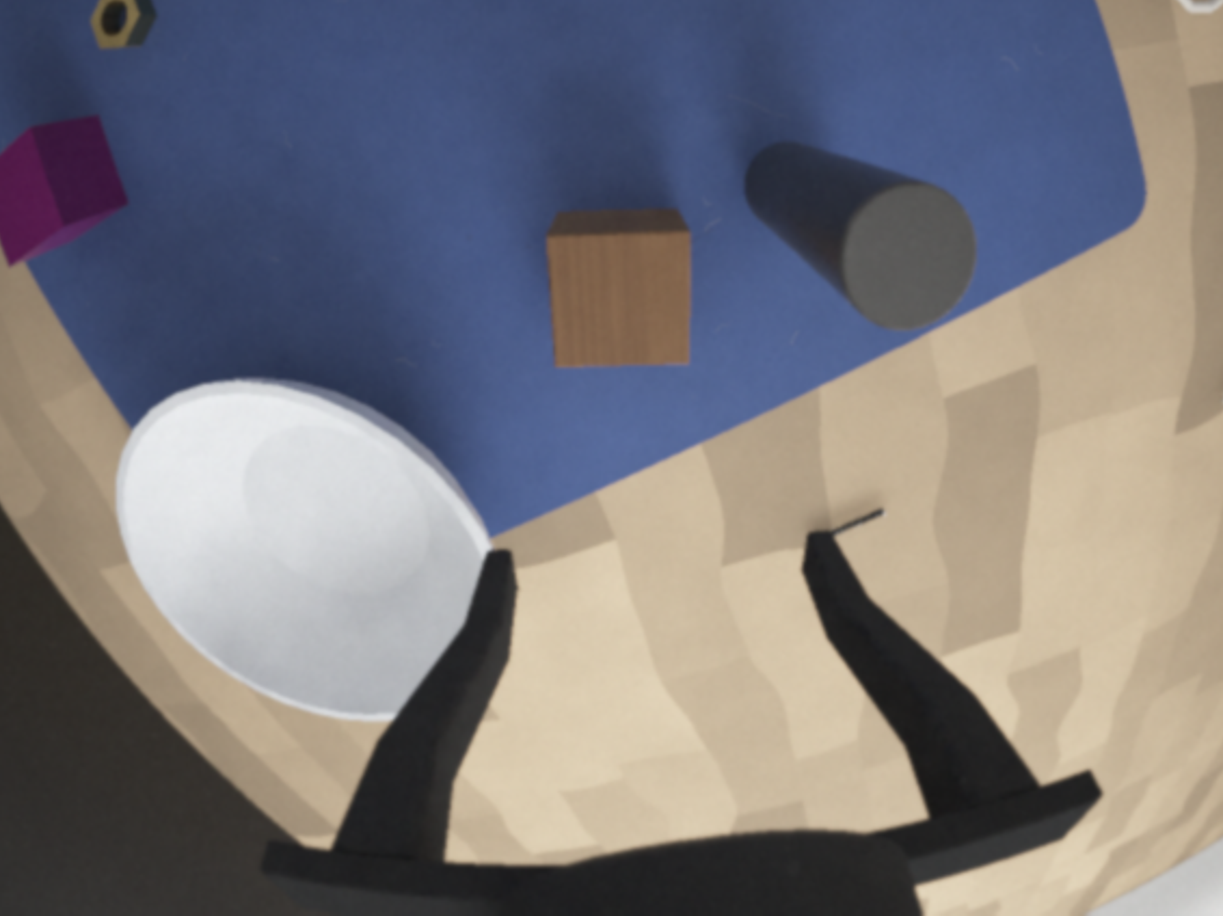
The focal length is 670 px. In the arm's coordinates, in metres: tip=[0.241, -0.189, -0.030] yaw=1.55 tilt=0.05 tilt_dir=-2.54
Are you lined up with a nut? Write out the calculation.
Nut: pixel (113, 16)
Where the gripper would land: (651, 454)
Error right in the picture ≈ -0.139 m
Error up in the picture ≈ 0.137 m
Picture right, in the arm's axes = (cos(yaw), sin(yaw)) = (cos(1.55), sin(1.55)) = (0.021, 1.000)
Picture up, in the arm's axes = (-sin(yaw), cos(yaw)) = (-1.000, 0.021)
Move = error right * picture right + error up * picture up = -0.139 * (0.021, 1.000) + 0.137 * (-1.000, 0.021) = (-0.140, -0.136) m
Goal = tip + move = (0.241, -0.189) + (-0.140, -0.136) = (0.101, -0.325) m
Distance to move = sqrt((-0.140)^2 + (-0.136)^2) = 0.195 m
Lined up (within 0.02 m)? 0.195 >= 0.02, so no
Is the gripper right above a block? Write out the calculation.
Block: pixel (619, 288)
Where the gripper would land: (651, 454)
Error right in the picture ≈ -0.007 m
Error up in the picture ≈ 0.055 m
Picture right, in the arm's axes = (cos(yaw), sin(yaw)) = (cos(1.55), sin(1.55)) = (0.021, 1.000)
Picture up, in the arm's axes = (-sin(yaw), cos(yaw)) = (-1.000, 0.021)
Move = error right * picture right + error up * picture up = -0.007 * (0.021, 1.000) + 0.055 * (-1.000, 0.021) = (-0.055, -0.006) m
Goal = tip + move = (0.241, -0.189) + (-0.055, -0.006) = (0.186, -0.195) m
Distance to move = sqrt((-0.055)^2 + (-0.006)^2) = 0.055 m
Lined up (within 0.02 m)? 0.055 >= 0.02, so no
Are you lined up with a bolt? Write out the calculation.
Bolt: pixel (858, 521)
Where the gripper would land: (651, 454)
Error right in the picture ≈ 0.064 m
Error up in the picture ≈ -0.028 m
Picture right, in the arm's axes = (cos(yaw), sin(yaw)) = (cos(1.55), sin(1.55)) = (0.021, 1.000)
Picture up, in the arm's axes = (-sin(yaw), cos(yaw)) = (-1.000, 0.021)
Move = error right * picture right + error up * picture up = 0.064 * (0.021, 1.000) + (-0.028) * (-1.000, 0.021) = (0.029, 0.063) m
Goal = tip + move = (0.241, -0.189) + (0.029, 0.063) = (0.270, -0.126) m
Distance to move = sqrt(0.029^2 + 0.063^2) = 0.069 m
Lined up (within 0.02 m)? 0.069 >= 0.02, so no
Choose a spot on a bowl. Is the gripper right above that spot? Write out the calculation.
Bowl: pixel (299, 541)
Where the gripper would land: (651, 454)
Error right in the picture ≈ -0.110 m
Error up in the picture ≈ -0.027 m
Picture right, in the arm's axes = (cos(yaw), sin(yaw)) = (cos(1.55), sin(1.55)) = (0.021, 1.000)
Picture up, in the arm's axes = (-sin(yaw), cos(yaw)) = (-1.000, 0.021)
Move = error right * picture right + error up * picture up = -0.110 * (0.021, 1.000) + (-0.027) * (-1.000, 0.021) = (0.025, -0.111) m
Goal = tip + move = (0.241, -0.189) + (0.025, -0.111) = (0.266, -0.300) m
Distance to move = sqrt(0.025^2 + (-0.111)^2) = 0.114 m
Lined up (within 0.02 m)? 0.114 >= 0.02, so no
